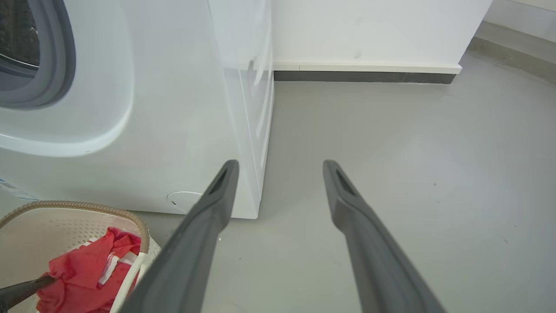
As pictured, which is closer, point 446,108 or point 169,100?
point 169,100

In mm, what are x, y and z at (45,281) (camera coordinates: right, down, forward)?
(-356, 196, 304)

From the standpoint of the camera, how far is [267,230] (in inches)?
18.75

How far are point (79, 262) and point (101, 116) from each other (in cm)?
24.8

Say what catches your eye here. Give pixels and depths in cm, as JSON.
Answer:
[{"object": "white wall", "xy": [369, 30], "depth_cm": 69.2}, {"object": "dark baseboard", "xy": [360, 77], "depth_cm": 80.9}, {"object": "smooth grey floor", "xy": [391, 152], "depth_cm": 60.0}]

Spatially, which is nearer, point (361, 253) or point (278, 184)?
point (361, 253)

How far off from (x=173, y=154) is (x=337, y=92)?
2.176 feet

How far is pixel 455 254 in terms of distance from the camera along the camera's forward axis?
1.380 ft

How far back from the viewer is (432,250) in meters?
0.429

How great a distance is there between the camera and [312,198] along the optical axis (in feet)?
1.712

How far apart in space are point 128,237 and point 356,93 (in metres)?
0.792

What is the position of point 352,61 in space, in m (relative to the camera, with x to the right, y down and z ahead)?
(0.278, -0.337, 0.774)

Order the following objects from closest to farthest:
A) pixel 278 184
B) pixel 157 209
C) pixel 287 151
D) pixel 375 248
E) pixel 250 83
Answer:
pixel 375 248 < pixel 250 83 < pixel 157 209 < pixel 278 184 < pixel 287 151

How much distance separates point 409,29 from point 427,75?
7.85 inches

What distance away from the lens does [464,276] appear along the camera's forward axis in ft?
1.291

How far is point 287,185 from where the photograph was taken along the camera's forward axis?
0.548 m

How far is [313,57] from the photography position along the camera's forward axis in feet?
2.566

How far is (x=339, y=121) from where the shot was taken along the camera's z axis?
2.283ft
